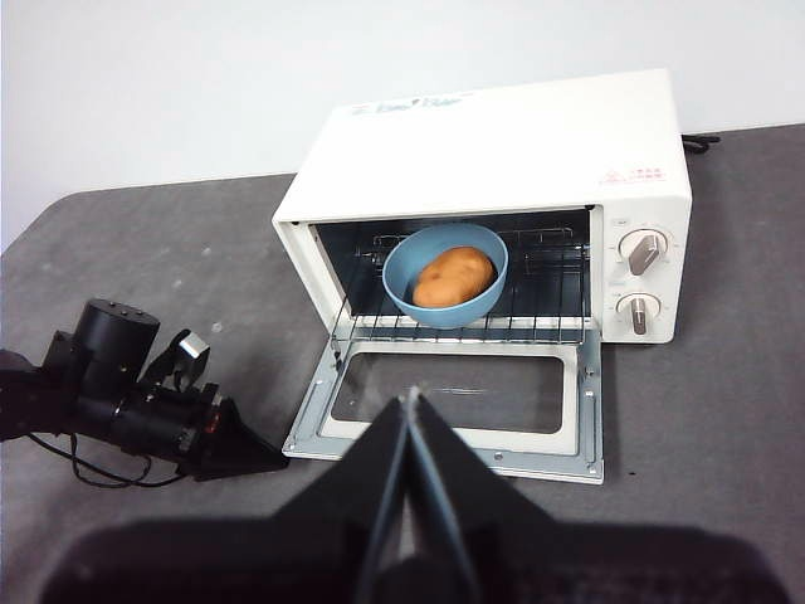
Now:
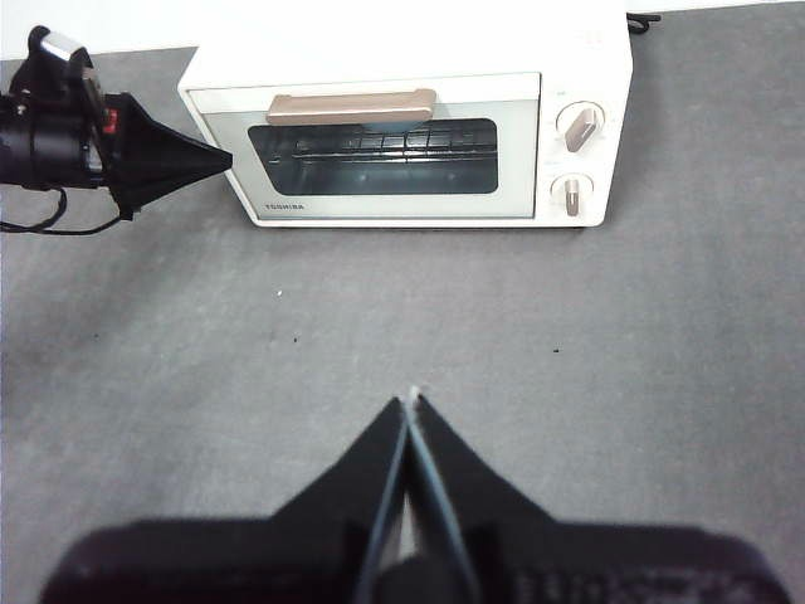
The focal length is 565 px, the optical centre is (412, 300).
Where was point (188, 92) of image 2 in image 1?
[280, 223]
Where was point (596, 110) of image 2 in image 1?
[658, 236]
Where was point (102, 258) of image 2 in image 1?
hidden
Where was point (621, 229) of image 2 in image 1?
[693, 346]
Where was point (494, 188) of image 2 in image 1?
[559, 306]
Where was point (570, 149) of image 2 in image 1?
[634, 272]
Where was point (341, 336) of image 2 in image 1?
hidden
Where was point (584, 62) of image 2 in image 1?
[643, 195]
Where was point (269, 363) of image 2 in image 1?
hidden
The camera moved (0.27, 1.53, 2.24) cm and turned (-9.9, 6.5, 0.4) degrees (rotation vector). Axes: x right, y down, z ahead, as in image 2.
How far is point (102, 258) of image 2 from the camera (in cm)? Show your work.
In image 1: hidden, so can't triangulate
Depth ≈ 64.1 cm
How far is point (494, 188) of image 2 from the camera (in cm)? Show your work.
In image 1: (559, 306)
Lens distortion: small
Corrected for the turn = (559, 306) rotated by (9.9, -6.5, -0.4) degrees = (493, 208)
Disparity in y = 208 - 188 = 20 px
Pixels from centre = 208 - 300 = -92 px
Depth = (focal length × move down - pixels from centre × move ahead) / disparity = (565 × 1.53 - (-92) × 2.24) / 20 = (864.45 - (-206.08)) / 20 = 1070.53 / 20 = 53.5 cm
